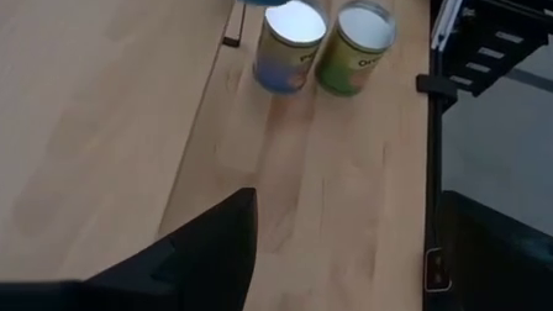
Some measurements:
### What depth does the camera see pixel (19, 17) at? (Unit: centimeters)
29.3 cm

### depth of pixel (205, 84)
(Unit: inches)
11.7 in

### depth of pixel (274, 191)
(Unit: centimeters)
43.1 cm

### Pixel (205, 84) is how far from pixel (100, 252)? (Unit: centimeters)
13.1 cm

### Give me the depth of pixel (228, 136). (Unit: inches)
17.6 in

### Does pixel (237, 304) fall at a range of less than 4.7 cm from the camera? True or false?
false

